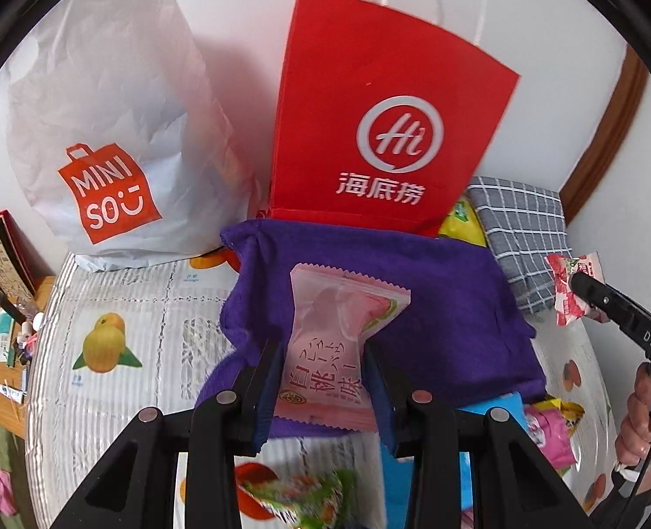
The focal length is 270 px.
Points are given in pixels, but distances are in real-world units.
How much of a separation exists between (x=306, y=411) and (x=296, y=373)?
18mm

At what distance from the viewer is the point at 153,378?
0.181m

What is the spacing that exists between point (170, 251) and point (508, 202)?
0.500 meters

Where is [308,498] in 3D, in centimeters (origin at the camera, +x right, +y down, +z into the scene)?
(-1.0, 14.2, 11.6)

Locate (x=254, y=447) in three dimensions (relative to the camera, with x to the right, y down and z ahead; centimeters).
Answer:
(-2.0, 5.0, 5.9)

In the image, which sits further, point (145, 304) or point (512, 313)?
point (512, 313)

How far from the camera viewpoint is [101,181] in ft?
0.515

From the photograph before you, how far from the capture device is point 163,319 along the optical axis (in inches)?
8.61

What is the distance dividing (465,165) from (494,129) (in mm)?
56

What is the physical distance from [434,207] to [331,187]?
128 millimetres

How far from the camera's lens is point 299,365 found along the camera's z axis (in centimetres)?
10.7

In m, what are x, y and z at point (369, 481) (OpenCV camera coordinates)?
(0.031, 0.149, 0.138)

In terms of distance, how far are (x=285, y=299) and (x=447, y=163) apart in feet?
0.720

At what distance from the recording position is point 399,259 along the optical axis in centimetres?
32.1

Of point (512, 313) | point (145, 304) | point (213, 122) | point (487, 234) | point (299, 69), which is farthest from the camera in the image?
point (487, 234)

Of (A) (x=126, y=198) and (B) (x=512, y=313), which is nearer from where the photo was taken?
(A) (x=126, y=198)

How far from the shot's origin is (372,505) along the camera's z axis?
125mm

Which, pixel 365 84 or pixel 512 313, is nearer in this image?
pixel 365 84

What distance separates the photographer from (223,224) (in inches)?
10.03

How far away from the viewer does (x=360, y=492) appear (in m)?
0.149

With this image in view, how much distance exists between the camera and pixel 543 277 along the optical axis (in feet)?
1.120

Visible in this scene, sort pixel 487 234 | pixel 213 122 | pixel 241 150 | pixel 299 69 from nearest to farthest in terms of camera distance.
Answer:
pixel 299 69 < pixel 213 122 < pixel 241 150 < pixel 487 234

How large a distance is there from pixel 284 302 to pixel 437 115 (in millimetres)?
232
